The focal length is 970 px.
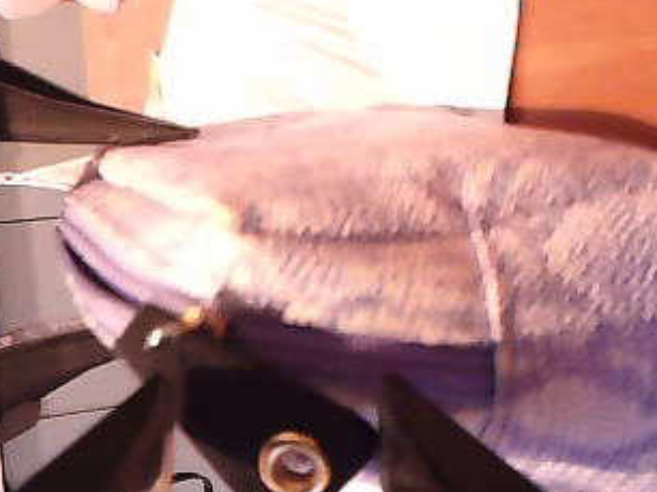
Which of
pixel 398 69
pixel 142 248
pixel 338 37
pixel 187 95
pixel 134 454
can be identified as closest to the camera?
pixel 134 454

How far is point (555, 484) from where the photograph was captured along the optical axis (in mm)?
153

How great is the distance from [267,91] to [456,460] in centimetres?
28.8

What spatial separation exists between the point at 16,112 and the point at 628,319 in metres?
0.158

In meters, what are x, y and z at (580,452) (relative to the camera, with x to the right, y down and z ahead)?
(0.037, 0.031, 0.150)

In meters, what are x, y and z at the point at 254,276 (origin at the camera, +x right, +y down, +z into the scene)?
(-0.012, 0.005, 0.153)

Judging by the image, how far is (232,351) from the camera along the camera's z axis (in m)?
0.149

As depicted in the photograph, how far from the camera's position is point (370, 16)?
27.9cm

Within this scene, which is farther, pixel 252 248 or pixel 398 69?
pixel 398 69

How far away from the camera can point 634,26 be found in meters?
0.173

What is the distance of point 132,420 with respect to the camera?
11.3cm

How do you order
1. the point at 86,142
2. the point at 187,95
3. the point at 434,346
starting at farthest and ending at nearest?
the point at 187,95 → the point at 86,142 → the point at 434,346

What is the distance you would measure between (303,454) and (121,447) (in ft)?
0.124

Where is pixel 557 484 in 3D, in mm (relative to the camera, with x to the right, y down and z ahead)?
(35, 36, 153)

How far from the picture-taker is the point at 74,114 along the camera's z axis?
239mm

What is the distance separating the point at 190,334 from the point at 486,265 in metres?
0.047

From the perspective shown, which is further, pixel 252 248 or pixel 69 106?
pixel 69 106

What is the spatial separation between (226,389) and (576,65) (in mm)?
95

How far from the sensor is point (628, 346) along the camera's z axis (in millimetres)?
149

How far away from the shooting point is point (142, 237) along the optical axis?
0.170 m

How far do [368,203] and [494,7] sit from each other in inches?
3.07

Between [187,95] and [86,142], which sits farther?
[187,95]

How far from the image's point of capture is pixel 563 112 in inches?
7.67
